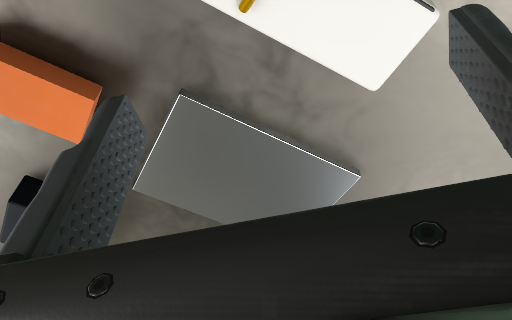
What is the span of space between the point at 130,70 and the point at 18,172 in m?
0.251

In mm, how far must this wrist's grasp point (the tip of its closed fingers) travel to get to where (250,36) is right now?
326

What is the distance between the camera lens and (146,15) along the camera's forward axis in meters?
0.447

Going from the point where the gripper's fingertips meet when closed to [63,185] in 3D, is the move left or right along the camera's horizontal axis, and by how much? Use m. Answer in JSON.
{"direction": "left", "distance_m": 0.062}

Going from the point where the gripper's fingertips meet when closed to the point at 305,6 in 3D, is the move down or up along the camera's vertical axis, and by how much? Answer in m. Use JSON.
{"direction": "up", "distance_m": 0.112}

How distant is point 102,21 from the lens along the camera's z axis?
453 mm

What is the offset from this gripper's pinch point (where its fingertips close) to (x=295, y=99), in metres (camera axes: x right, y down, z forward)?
(0.038, -0.044, 0.359)

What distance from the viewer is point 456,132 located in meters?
0.532

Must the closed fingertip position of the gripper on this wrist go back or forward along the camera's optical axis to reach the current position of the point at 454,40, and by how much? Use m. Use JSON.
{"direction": "back", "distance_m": 0.020}

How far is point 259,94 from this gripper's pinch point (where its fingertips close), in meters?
0.359

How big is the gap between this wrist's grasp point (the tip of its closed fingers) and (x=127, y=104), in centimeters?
5.6

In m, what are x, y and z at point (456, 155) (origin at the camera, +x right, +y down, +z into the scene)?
(0.261, -0.006, 0.556)

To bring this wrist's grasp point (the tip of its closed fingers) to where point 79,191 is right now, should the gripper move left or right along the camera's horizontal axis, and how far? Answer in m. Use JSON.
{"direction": "left", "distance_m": 0.057}

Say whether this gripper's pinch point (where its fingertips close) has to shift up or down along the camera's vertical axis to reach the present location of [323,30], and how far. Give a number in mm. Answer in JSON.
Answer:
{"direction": "up", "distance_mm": 95}

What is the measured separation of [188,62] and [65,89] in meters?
0.134

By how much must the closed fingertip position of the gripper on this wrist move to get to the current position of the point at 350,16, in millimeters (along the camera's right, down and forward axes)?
(79, -105, 245)

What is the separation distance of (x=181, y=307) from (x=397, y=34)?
1.309 feet

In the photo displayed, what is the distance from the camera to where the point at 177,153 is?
1.803ft

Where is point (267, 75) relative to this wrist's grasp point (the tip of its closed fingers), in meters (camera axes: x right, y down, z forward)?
(0.004, -0.069, 0.339)

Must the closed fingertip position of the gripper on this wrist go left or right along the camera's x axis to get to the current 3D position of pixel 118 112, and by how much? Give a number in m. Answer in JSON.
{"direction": "left", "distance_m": 0.056}
